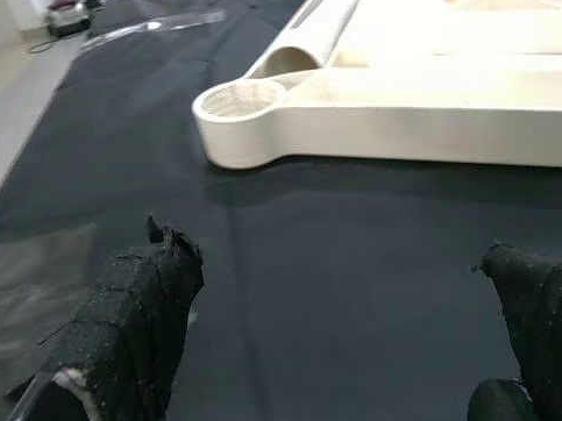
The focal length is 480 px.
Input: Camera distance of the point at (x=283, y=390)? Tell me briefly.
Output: That's 17.5 cm.
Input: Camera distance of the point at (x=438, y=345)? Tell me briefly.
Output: That's 17.6 cm.
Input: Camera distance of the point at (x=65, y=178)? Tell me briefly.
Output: That's 32.0 cm.
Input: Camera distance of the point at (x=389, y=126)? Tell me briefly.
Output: That's 26.4 cm.
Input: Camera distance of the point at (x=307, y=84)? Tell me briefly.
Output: That's 30.4 cm.
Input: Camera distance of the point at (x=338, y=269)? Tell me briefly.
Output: That's 21.6 cm.
